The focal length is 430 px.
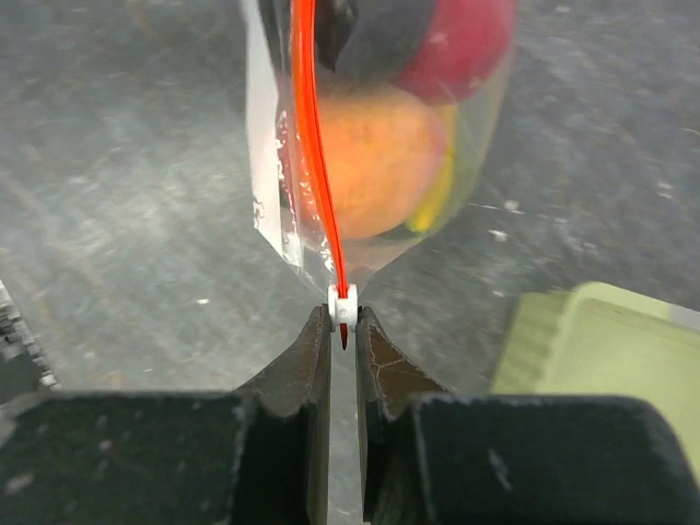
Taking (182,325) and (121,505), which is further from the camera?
(182,325)

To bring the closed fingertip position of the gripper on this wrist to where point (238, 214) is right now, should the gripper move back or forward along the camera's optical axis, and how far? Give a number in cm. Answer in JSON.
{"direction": "forward", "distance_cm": 16.9}

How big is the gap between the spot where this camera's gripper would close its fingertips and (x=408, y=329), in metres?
0.190

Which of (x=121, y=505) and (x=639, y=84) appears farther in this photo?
(x=639, y=84)

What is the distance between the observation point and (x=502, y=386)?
31.3cm

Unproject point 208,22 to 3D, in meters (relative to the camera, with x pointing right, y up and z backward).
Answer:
(-0.105, 0.179, -0.313)

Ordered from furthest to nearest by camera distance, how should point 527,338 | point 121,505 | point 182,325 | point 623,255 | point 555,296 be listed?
point 623,255
point 182,325
point 527,338
point 555,296
point 121,505

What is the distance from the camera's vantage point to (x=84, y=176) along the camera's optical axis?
1.020ft

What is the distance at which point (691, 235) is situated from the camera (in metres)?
0.343

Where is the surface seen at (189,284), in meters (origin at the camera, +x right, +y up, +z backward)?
(-0.120, -0.016, -0.318)

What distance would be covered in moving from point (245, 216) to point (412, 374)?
0.837 ft

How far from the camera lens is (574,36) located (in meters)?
0.331

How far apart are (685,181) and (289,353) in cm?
38.3

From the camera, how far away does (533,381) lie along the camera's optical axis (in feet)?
0.871

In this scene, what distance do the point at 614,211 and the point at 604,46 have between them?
0.130 meters

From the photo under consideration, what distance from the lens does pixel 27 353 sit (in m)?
0.312

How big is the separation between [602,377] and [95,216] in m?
0.412

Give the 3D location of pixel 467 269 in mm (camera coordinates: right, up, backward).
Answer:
(91, -4, -332)

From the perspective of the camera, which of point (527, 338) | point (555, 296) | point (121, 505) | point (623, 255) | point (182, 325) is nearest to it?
point (121, 505)

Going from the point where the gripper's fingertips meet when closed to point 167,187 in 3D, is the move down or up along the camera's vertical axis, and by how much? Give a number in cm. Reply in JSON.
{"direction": "up", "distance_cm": 7.3}

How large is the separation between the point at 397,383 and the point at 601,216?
0.324 meters

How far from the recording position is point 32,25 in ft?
1.001

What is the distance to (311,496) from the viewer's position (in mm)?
62

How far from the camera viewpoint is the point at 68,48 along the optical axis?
30.7 cm

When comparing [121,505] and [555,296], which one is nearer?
[121,505]

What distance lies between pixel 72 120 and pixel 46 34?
0.209 ft

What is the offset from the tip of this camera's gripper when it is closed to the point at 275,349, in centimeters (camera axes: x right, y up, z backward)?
(-5.5, -4.8, -17.5)
